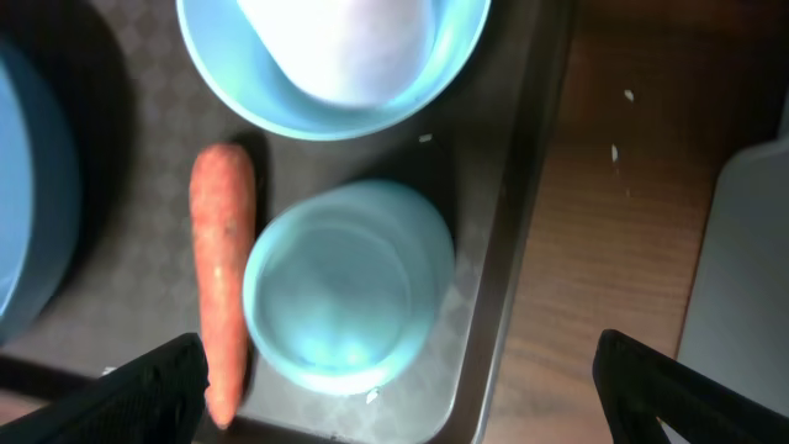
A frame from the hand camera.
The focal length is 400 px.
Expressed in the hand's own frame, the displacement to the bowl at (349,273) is 11 mm to the left, 12 mm up and 23 mm forward.
